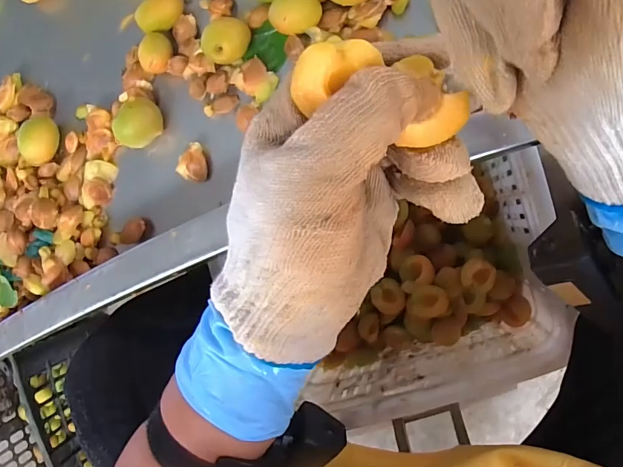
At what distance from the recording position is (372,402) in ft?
1.521

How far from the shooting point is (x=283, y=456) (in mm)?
236

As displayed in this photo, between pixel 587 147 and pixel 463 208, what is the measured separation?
0.069 metres

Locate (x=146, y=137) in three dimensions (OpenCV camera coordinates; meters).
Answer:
(-0.129, -0.075, 0.333)

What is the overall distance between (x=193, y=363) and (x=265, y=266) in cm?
6.2

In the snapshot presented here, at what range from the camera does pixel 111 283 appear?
30.1cm

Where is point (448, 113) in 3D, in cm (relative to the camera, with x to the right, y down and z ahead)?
(5.5, -5.1, 18.0)

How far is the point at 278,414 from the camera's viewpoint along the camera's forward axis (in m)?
0.209

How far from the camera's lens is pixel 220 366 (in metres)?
0.188

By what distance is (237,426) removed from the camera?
7.77 inches

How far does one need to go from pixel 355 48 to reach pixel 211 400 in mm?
162

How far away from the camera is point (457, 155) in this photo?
0.177m

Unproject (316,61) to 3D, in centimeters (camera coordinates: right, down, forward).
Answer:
(0.0, -6.9, 17.5)

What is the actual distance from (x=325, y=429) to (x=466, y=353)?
12.70 inches

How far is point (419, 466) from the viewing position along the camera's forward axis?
13.28 inches

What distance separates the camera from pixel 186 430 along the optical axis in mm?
205
